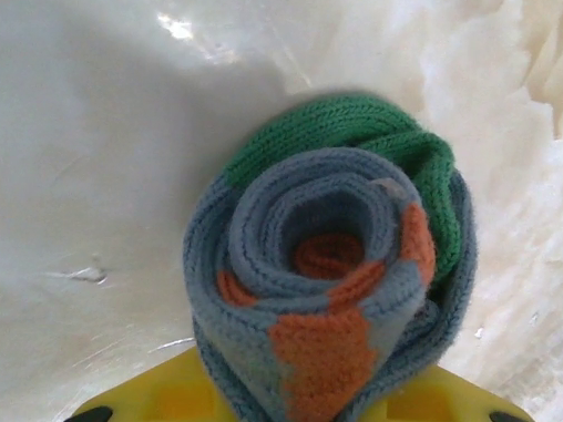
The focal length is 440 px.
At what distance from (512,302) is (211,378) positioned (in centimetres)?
17.4

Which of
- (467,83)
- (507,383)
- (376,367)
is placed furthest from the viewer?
(507,383)

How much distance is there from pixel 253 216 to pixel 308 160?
0.013 metres

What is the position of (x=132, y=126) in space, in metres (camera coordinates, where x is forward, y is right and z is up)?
(0.068, -0.023, 0.013)

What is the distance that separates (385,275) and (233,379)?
0.029 m

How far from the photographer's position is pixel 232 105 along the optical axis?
74 mm

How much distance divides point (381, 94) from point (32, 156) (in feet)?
0.208

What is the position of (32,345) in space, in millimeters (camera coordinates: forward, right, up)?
(84, -47, -25)

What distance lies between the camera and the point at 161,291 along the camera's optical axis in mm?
91

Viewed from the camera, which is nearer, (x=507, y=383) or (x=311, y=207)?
(x=311, y=207)

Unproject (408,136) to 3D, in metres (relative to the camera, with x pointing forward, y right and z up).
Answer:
(0.084, 0.025, 0.014)

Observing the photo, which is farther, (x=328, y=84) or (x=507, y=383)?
(x=507, y=383)

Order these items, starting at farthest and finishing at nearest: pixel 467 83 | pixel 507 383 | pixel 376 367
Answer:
pixel 507 383
pixel 467 83
pixel 376 367

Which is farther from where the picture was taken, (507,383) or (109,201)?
(507,383)

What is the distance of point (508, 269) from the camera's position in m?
0.172

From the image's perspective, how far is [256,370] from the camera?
5.8cm

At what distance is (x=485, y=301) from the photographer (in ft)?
0.592

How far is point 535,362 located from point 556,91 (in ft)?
0.787

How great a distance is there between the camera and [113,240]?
0.258 ft

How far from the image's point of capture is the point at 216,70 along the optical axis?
69mm

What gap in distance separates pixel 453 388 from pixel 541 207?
110mm

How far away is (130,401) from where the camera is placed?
67 millimetres

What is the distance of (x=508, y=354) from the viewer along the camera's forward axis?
0.244 meters
